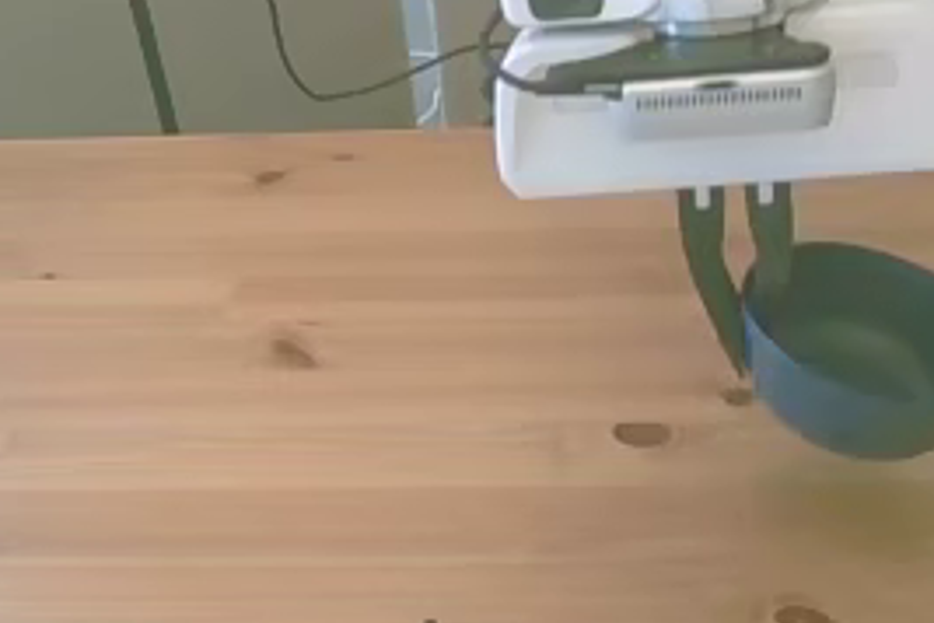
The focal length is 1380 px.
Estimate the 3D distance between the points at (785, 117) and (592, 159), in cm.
8.3
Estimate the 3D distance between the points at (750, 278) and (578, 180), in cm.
8.9
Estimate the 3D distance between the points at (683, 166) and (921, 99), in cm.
10.2
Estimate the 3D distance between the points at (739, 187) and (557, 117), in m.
0.08
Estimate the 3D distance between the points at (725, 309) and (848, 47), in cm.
13.2
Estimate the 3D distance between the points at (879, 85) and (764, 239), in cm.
8.6
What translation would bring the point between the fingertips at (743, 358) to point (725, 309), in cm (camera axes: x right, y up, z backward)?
-1.0, 2.4, 2.2
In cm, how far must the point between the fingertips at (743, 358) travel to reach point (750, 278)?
4.8
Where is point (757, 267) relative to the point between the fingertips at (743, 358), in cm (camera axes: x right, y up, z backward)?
0.2, 4.3, 3.2
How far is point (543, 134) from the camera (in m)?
0.59
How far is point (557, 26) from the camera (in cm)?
55.4
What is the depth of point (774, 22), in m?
0.56
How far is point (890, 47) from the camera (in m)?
0.56
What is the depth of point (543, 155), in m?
0.59
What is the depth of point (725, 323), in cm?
62.3
